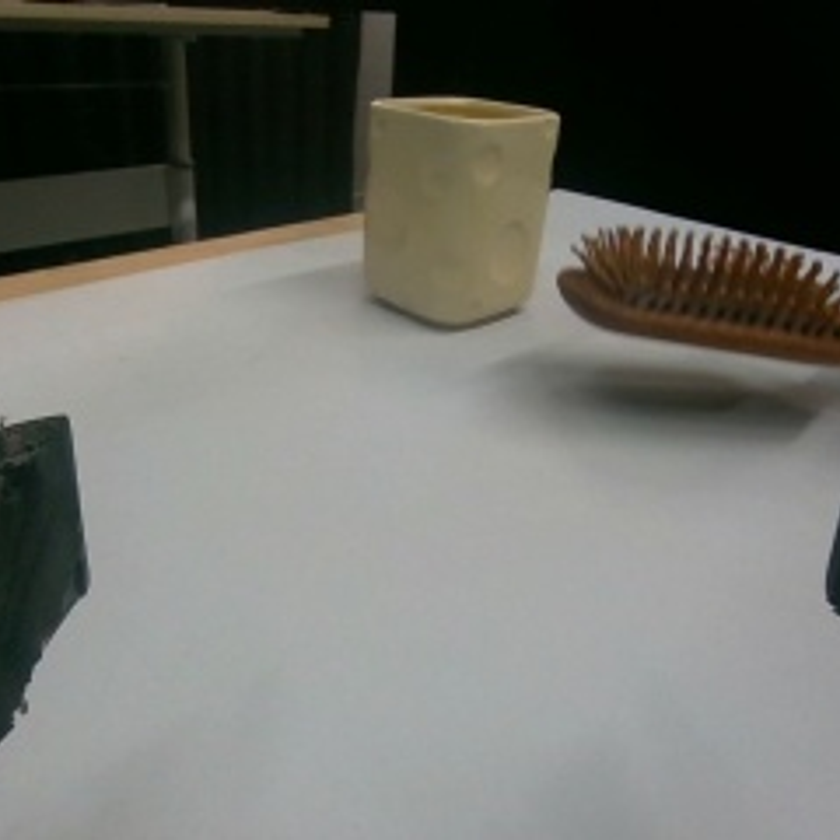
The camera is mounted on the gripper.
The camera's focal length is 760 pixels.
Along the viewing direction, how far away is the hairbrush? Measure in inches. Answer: Looks like 12.3 in.
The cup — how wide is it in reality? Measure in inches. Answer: I'd say 3.8 in.
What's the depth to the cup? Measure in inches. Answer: About 14.9 in from the camera.
